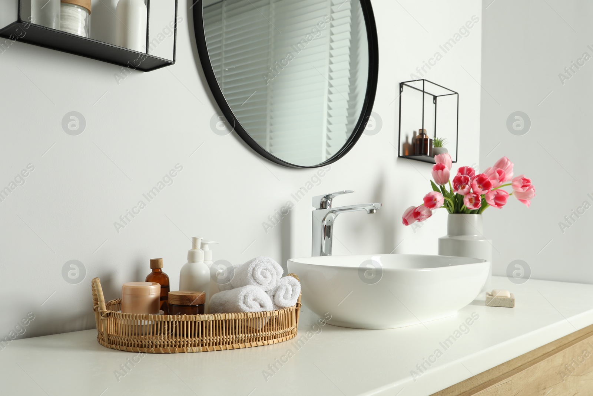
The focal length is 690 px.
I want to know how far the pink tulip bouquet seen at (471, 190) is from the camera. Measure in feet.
5.8 feet
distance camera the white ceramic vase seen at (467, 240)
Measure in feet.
6.0 feet
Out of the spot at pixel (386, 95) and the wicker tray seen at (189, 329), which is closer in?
the wicker tray seen at (189, 329)
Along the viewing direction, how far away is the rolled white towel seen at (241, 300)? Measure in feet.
3.9 feet
